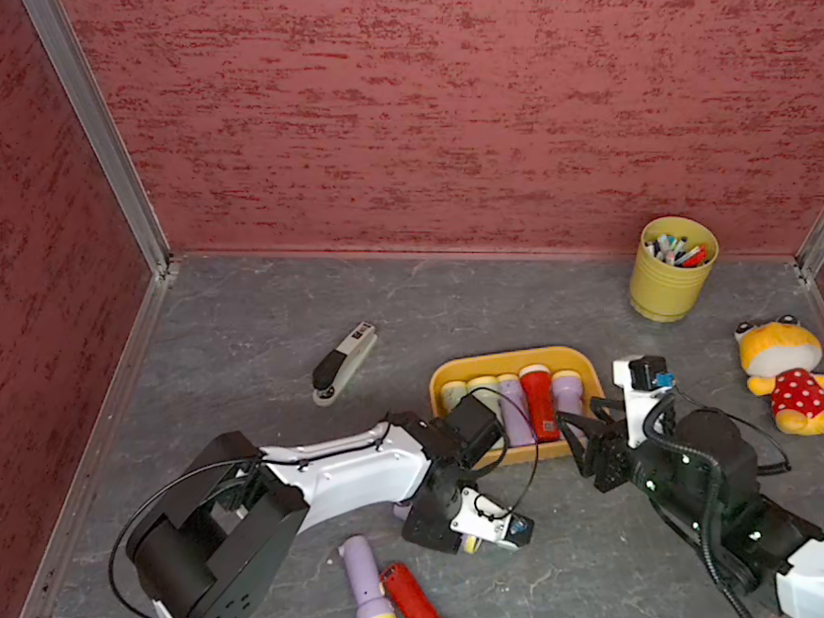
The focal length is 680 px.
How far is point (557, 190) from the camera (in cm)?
115.0
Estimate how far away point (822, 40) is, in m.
0.95
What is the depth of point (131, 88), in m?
1.01
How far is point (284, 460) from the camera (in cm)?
53.1
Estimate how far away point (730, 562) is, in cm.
60.6
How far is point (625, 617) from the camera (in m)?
0.85
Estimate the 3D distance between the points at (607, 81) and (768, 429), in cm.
56.4
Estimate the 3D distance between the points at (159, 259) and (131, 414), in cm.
33.6
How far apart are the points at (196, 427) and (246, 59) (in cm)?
53.8
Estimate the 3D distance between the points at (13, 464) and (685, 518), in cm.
81.2
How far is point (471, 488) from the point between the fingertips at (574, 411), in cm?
15.8
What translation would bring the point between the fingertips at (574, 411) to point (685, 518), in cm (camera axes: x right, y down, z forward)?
8.1, 8.4, -14.9
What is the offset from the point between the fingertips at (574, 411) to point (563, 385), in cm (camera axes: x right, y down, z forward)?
2.1, -1.2, 20.9
